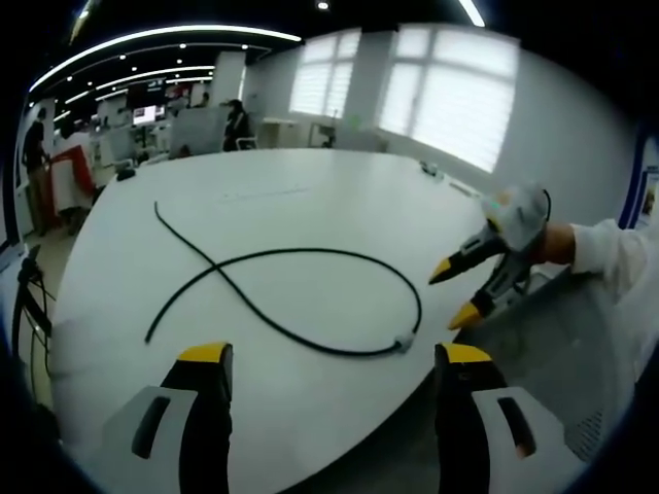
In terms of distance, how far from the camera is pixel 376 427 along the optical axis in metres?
0.175

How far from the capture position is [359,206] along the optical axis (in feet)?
2.076

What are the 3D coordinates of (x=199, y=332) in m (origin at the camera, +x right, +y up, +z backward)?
(-0.170, -0.108, -0.226)

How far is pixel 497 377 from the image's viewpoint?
6.0cm

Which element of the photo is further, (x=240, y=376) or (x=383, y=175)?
(x=383, y=175)

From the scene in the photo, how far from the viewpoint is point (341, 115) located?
9.222 ft

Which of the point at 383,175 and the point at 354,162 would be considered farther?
the point at 354,162

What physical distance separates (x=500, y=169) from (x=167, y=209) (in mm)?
2504

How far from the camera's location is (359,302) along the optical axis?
33.0 cm

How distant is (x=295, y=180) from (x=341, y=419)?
0.690m

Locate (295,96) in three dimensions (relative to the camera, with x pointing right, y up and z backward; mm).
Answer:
(-702, 2852, -3317)

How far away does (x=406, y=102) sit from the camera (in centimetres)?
207.5

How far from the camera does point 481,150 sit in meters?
1.687

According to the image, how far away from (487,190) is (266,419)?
244.8cm

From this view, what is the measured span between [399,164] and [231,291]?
1.475 m

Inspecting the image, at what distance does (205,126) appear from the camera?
1.098m

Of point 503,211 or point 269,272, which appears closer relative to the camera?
point 503,211

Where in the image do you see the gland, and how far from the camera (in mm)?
[404, 343], 269 mm
